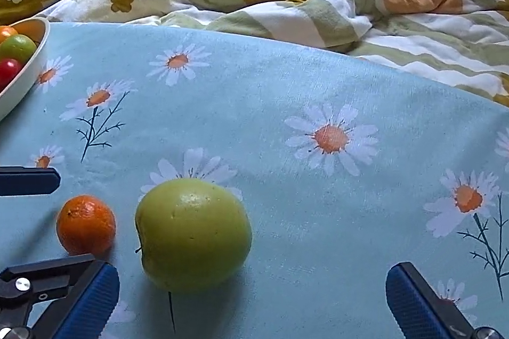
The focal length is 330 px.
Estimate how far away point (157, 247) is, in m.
0.129
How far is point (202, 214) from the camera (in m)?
0.132
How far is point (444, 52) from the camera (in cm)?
51.5
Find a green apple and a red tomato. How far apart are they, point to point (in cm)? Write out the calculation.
Green apple: pixel (194, 230), depth ≈ 12.8 cm
Red tomato: pixel (7, 69), depth ≈ 22.9 cm
Offset across the image ≈ 23.4 cm
Depth offset = 22.9 − 12.8 = 10.1 cm
Straight-line distance = √(offset across the image² + depth offset²) = √(23.4² + 10.1²) = 25.5 cm
